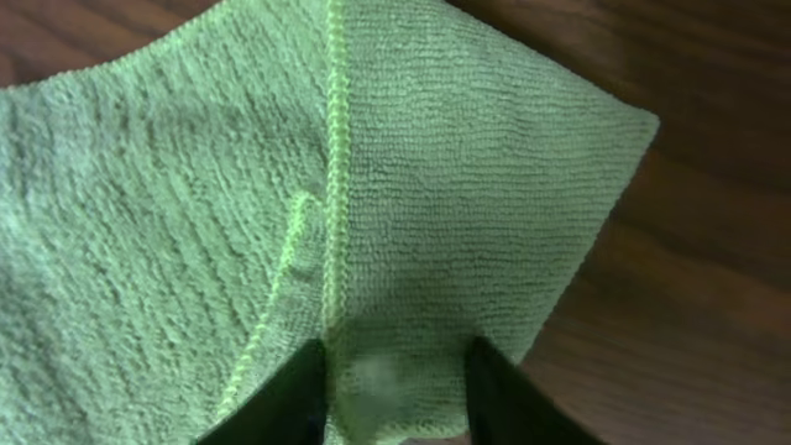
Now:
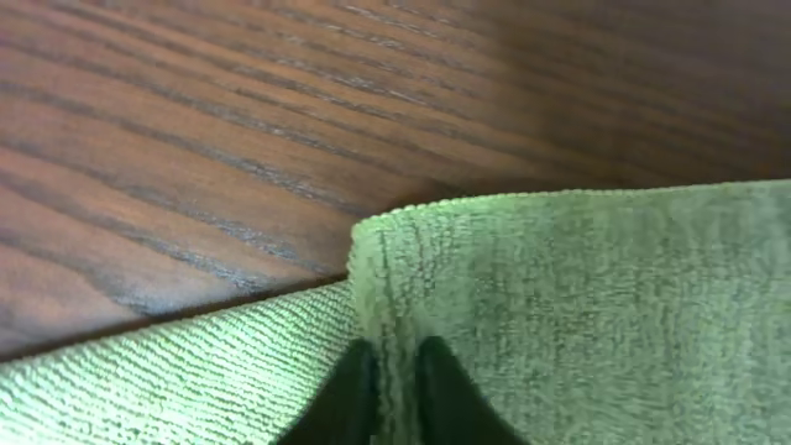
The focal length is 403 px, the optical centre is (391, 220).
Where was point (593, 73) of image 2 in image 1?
out of view
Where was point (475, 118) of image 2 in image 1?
out of view
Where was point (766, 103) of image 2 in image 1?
out of view
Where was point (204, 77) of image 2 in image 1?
out of view
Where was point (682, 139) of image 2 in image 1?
out of view
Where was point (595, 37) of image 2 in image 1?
out of view
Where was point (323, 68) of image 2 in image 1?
out of view
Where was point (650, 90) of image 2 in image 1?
out of view
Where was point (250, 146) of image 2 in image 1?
out of view
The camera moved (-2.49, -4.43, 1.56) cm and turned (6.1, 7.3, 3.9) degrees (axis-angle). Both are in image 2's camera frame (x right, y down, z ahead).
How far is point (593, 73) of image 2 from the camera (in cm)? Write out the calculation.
In image 1: out of view, so can't triangulate
Depth ≈ 11.8 cm
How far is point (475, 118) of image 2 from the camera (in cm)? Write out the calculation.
In image 1: out of view, so can't triangulate
Depth ≈ 11.6 cm
